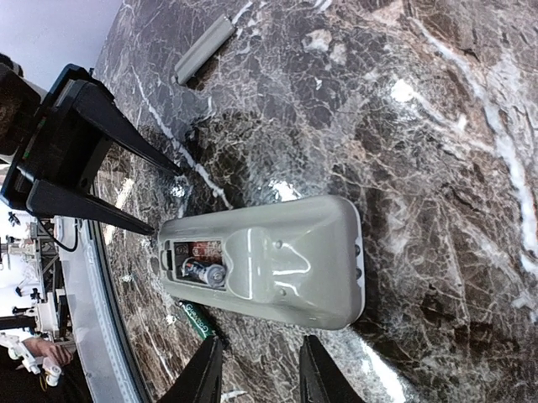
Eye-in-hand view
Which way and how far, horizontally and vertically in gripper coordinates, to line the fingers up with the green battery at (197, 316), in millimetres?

You'd move 41 millimetres left and 51 millimetres down.

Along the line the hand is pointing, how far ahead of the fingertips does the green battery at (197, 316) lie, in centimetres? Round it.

6 centimetres along the approach axis.

